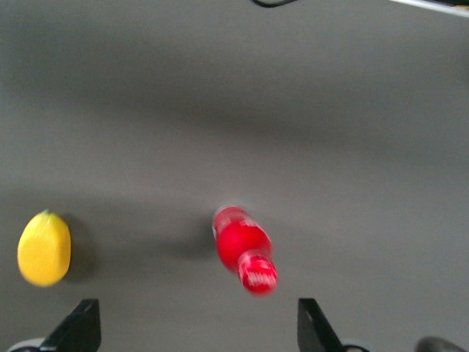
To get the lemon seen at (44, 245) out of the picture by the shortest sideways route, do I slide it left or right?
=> left
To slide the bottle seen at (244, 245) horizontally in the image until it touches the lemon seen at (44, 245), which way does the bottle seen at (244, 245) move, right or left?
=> left
